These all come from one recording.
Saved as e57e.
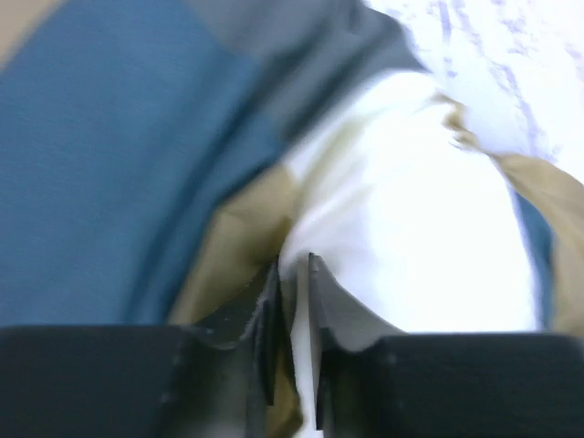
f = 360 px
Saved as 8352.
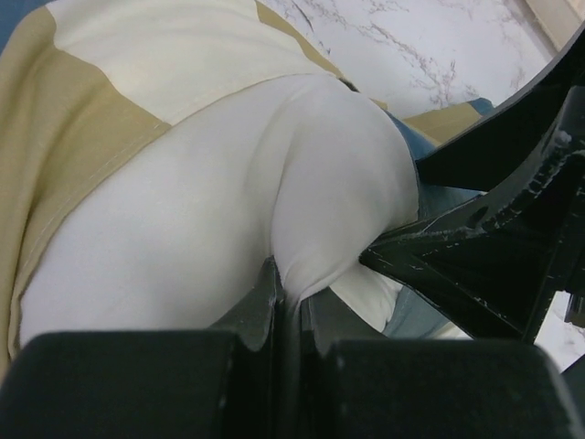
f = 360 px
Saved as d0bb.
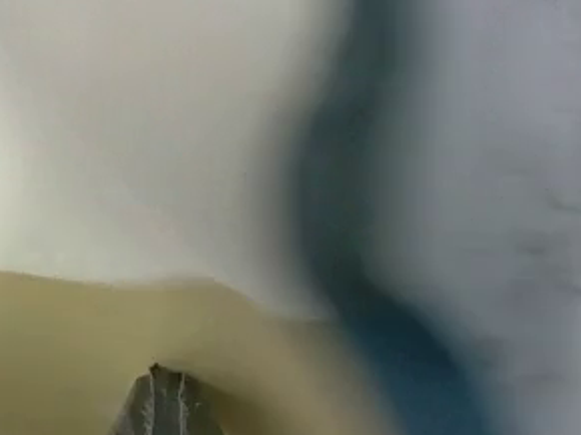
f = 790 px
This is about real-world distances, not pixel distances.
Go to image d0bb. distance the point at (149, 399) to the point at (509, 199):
20.3 centimeters.
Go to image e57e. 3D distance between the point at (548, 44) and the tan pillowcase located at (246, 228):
45.4 centimeters.
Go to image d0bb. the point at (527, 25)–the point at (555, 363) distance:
12.8 centimeters.
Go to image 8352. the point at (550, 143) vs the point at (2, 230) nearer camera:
The point at (550, 143).
